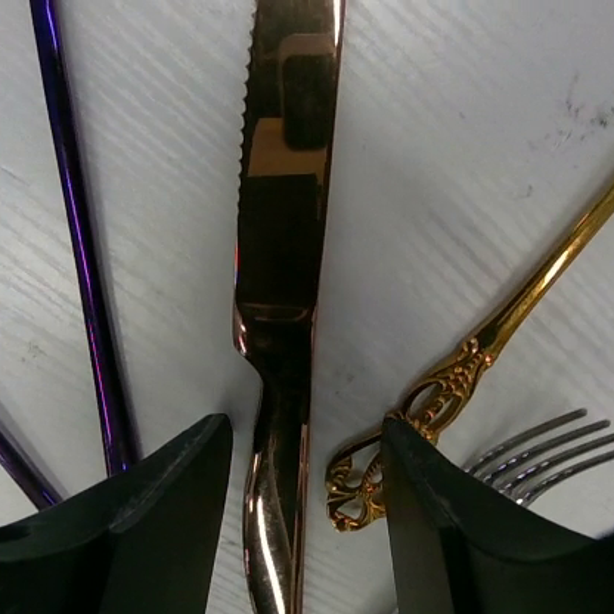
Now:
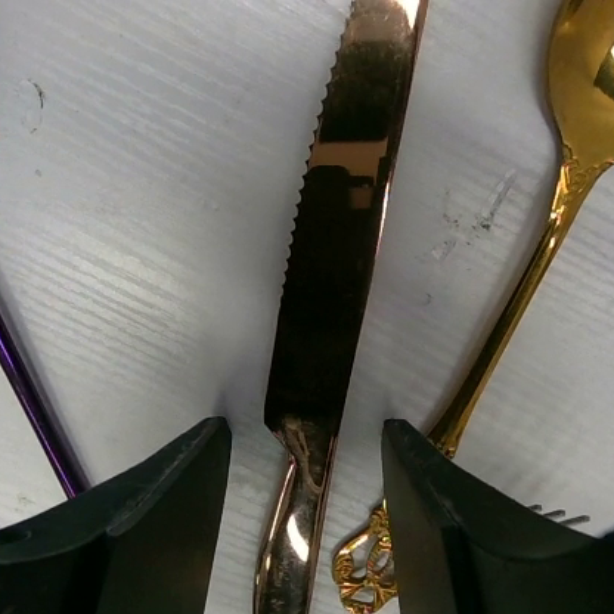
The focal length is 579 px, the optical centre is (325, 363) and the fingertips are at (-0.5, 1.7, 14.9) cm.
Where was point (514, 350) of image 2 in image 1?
[590, 266]
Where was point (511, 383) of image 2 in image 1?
[571, 299]
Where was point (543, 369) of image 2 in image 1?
[612, 294]
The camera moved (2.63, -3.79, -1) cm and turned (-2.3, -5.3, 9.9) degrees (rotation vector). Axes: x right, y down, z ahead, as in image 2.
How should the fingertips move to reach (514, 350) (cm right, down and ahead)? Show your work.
In image 1: (590, 266)
Lens distortion: small
With the camera's turn undone = (590, 266) rotated by (2.3, 5.3, -9.9) degrees = (636, 185)
Shift in y = 185 - 350 = -165 px
Pixels from centre = 185 - 363 = -178 px
Depth = (focal length * move down - pixels from centre * move ahead) / shift = (579 * (-3.79) - (-178) * (-1)) / (-165) = (-2194.41 - 178) / (-165) = -2372.41 / (-165) = 14.4 cm
Right of the camera = (x - centre x) * depth / focal length = (514 - 325) * 14.4 / 579 = 4.7 cm
Down from the camera = (y - centre y) * depth / focal length = (350 - 363) * 14.4 / 579 = -0.3 cm
From the fingertips = (right, down, depth) - fingertips = (4.7, -0.3, 14.4) - (-0.5, 1.7, 14.9) = (5.2, -2.0, -0.5) cm
Would closing now pinch that exact spot? no
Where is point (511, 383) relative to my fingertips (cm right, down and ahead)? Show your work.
In image 1: (571, 299)
Lens distortion: small
With the camera's turn undone = (571, 299) rotated by (2.3, 5.3, -9.9) degrees = (621, 224)
Shift in y = 224 - 383 = -159 px
Pixels from centre = 224 - 363 = -139 px
Depth = (focal length * move down - pixels from centre * move ahead) / shift = (579 * (-3.79) - (-139) * (-1)) / (-159) = (-2194.41 - 139) / (-159) = -2333.41 / (-159) = 14.7 cm
Right of the camera = (x - centre x) * depth / focal length = (511 - 325) * 14.7 / 579 = 4.7 cm
Down from the camera = (y - centre y) * depth / focal length = (383 - 363) * 14.7 / 579 = 0.5 cm
From the fingertips = (right, down, depth) - fingertips = (4.7, 0.5, 14.7) - (-0.5, 1.7, 14.9) = (5.2, -1.2, -0.2) cm
Would closing now pinch that exact spot? no
